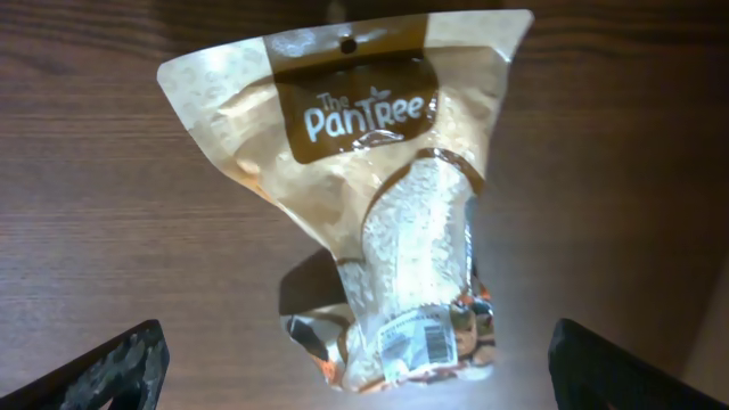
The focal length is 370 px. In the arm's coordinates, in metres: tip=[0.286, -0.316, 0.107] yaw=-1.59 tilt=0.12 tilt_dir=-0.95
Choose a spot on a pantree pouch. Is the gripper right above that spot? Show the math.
Pantree pouch: pixel (376, 216)
Going straight down, the gripper lands at: (345, 222)
Offset right in the picture ≈ 0.015 m
Offset up in the picture ≈ -0.001 m
Picture right, in the arm's axes = (cos(yaw), sin(yaw)) = (cos(-1.59), sin(-1.59)) = (-0.019, -1.000)
Picture up, in the arm's axes = (-sin(yaw), cos(yaw)) = (1.000, -0.019)
Move = offset right × picture right + offset up × picture up = 0.015 × (-0.019, -1.000) + (-0.001) × (1.000, -0.019) = (-0.001, -0.015) m
New position = tip + move = (0.286, -0.316) + (-0.001, -0.015) = (0.285, -0.331) m
Length of the move = √((-0.001)² + (-0.015)²) = 0.015 m
Lined up (within 0.02 m)? 0.015 < 0.02, so yes
